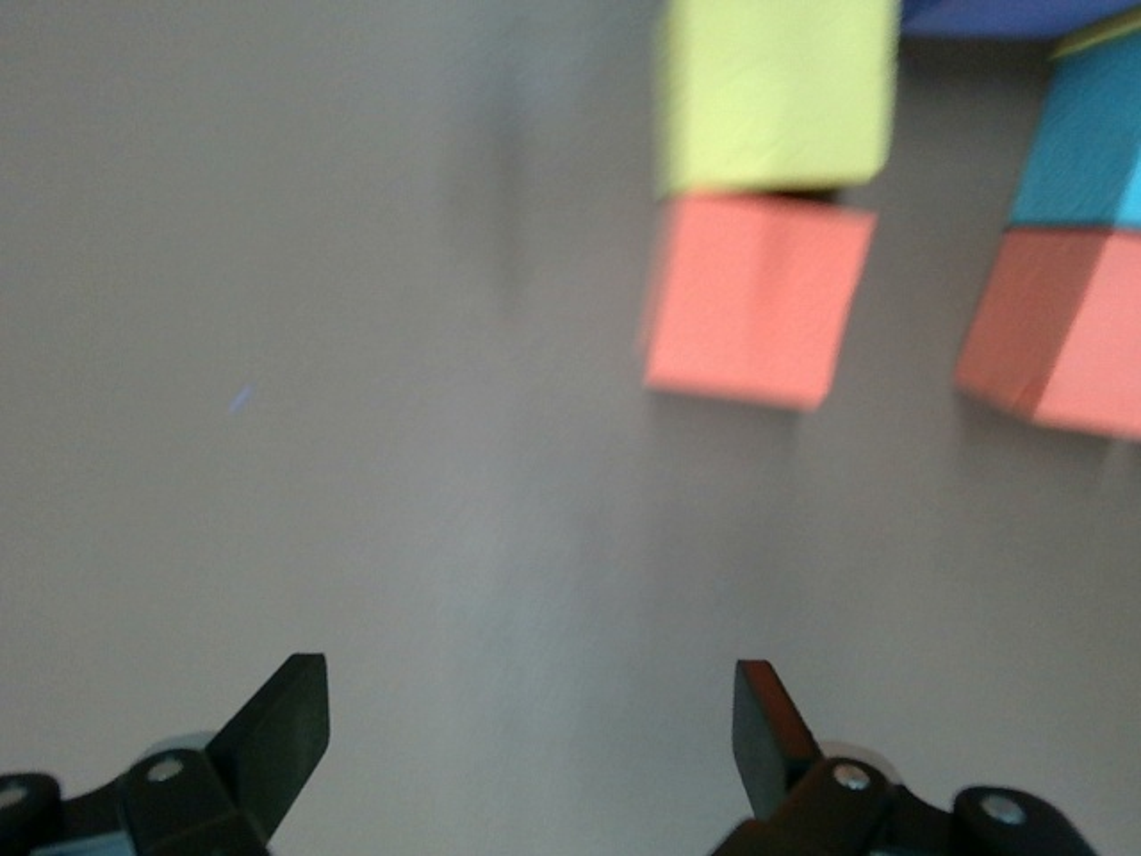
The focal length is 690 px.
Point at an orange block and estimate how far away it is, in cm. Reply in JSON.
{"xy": [751, 295], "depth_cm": 21.8}
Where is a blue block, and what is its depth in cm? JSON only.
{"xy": [1083, 168], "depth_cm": 23.1}
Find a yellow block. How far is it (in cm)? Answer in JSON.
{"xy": [774, 88], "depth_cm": 20.5}
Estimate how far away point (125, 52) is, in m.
0.26
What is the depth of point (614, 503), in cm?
31.0
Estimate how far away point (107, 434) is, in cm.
30.8
